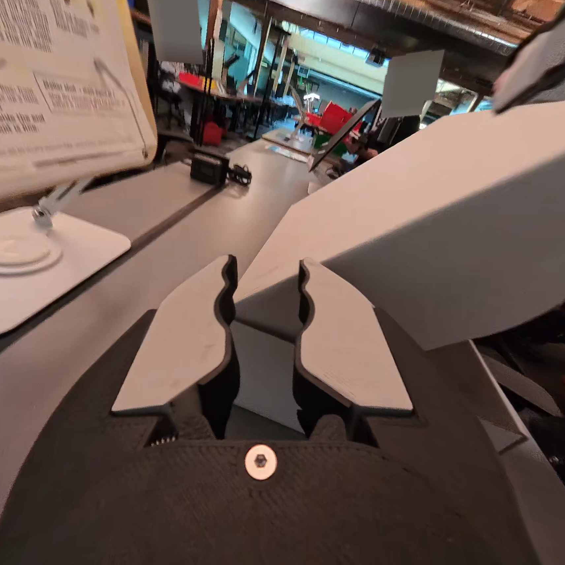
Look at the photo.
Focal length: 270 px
Relative to the camera, the spot at column 122, row 228 sits at a depth of 0.419 m.
The distance separating the spot at column 11, row 296 and the spot at column 293, row 255 is roughly 0.293 m.
Comparing the spot at column 407, row 210 with the spot at column 535, row 371, the object at greater depth is the spot at column 535, row 371.
The z-distance from the camera to the spot at column 11, row 296 is 0.256 m.
